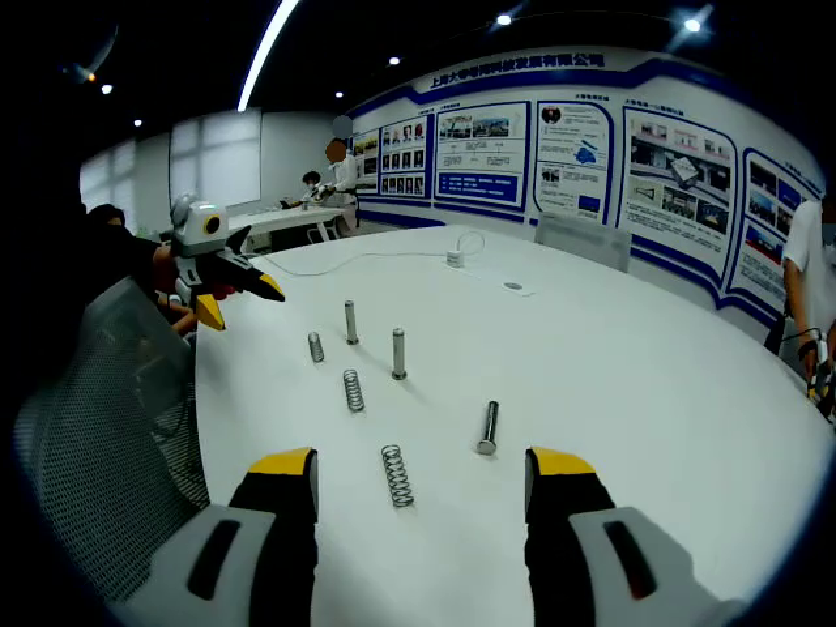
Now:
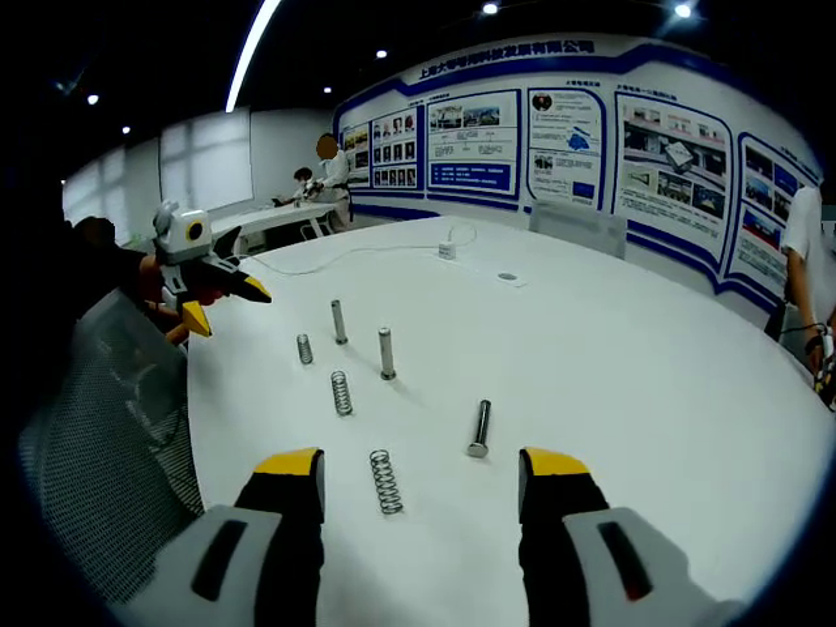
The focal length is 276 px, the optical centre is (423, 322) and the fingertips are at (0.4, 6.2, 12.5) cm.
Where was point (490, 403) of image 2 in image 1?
[498, 404]
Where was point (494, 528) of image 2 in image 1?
[501, 524]
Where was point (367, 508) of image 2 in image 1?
[378, 501]
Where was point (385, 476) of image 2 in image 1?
[397, 470]
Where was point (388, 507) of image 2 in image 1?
[399, 500]
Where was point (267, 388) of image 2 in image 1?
[277, 384]
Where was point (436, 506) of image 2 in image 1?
[445, 502]
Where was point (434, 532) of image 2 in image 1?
[443, 526]
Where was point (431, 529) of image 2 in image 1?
[439, 525]
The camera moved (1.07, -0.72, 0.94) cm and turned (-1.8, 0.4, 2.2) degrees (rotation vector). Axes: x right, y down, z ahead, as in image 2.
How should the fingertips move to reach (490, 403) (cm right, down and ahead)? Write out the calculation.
Match in image 1: (498, 404)
Lens distortion: small
With the camera's turn undone = (498, 404) rotated by (1.8, -0.4, -2.2) degrees = (498, 392)
Parallax in y = 392 − 403 = -11 px
Pixels from centre = 392 − 322 = 70 px
Depth = (focal length × move down − pixels from centre × move ahead) ÷ parallax = (276 × (-0.72) − 70 × 0.94) ÷ (-11) = (-198.72 − 65.8) ÷ (-11) = -264.52 ÷ (-11) = 24.0 cm
Right of the camera ≈ 6.2 cm
Down from the camera ≈ 7.4 cm
From the fingertips = (right, down, depth) − fingertips = (6.2, 7.4, 24.0) − (0.4, 6.2, 12.5) = (5.8, 1.2, 11.5) cm
Is that point where the fingertips would close? no
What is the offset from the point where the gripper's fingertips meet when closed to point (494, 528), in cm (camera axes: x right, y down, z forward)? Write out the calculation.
Match in image 1: (501, 524)
Lens distortion: too large to triangulate
Depth ≈ 14.9 cm
Right of the camera ≈ 5.0 cm
Down from the camera ≈ 14.4 cm
From the fingertips = (right, down, depth) − fingertips = (5.0, 14.4, 14.9) − (0.4, 6.2, 12.5) = (4.6, 8.2, 2.4) cm
Is that point where the fingertips would close? no
